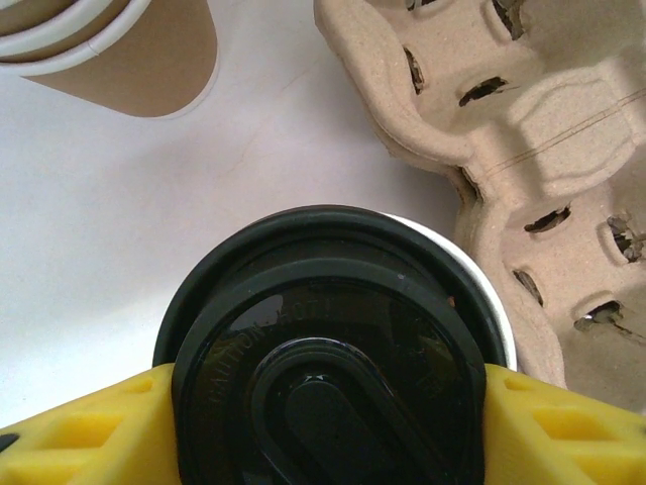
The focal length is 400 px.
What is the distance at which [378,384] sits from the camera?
0.262ft

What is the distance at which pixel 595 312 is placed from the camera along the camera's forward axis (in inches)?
6.74

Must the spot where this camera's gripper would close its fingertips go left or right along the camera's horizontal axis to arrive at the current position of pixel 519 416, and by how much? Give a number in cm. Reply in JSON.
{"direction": "right", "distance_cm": 3.3}

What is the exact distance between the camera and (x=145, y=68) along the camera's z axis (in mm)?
134

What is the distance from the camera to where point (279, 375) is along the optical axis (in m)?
0.081

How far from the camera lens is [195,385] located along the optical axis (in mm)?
82

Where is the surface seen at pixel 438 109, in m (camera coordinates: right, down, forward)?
(0.049, -0.057, 0.170)

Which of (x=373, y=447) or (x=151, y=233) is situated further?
(x=151, y=233)

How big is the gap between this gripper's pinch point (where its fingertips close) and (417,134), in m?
0.082

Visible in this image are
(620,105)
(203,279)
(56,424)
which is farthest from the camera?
(620,105)

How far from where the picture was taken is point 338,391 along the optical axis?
8.1cm

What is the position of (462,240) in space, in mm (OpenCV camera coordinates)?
(49, 0, 141)

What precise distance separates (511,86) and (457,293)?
112 mm

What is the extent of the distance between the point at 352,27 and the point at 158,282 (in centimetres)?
14.7

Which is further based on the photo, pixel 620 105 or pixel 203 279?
pixel 620 105

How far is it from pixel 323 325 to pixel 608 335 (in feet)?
0.469

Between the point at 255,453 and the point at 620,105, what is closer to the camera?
the point at 255,453

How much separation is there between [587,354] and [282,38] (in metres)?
0.197

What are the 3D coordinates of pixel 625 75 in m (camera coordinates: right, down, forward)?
(0.102, -0.057, 0.133)

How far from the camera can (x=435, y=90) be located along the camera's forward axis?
0.557 feet

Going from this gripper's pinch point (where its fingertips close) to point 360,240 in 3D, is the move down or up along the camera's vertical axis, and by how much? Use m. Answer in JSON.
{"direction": "up", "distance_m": 0.035}

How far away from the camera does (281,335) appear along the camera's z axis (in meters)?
0.082

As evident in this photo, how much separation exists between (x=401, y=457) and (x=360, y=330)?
27 millimetres

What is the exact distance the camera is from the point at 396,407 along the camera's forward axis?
80 mm

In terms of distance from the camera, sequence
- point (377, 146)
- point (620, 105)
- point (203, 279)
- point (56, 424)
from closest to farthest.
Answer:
point (56, 424) < point (203, 279) < point (620, 105) < point (377, 146)

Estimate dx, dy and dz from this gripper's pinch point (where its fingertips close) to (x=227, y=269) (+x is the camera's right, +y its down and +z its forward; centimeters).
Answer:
(-2.4, -2.8, 0.1)

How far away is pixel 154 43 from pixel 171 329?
92mm
